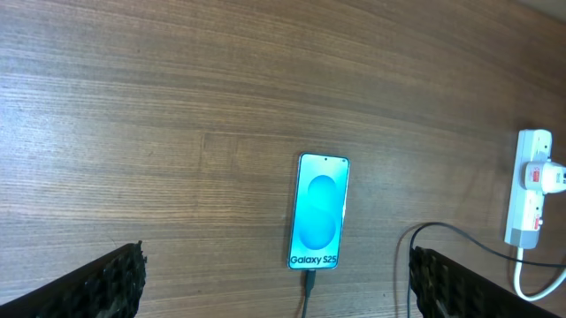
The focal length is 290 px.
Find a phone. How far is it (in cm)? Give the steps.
Pixel: (323, 169)
Endpoints: (313, 268), (325, 155)
Span in pixels = √((325 − 313)² + (268 − 155)²) = 114 px
Actual span ≈ 14.5 cm
Distance from the camera = focal length × actual span ÷ span in pixels = 290 × 14.5 ÷ 114 = 36.9 cm
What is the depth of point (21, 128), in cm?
26.2
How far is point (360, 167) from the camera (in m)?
0.392
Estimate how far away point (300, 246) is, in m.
0.357
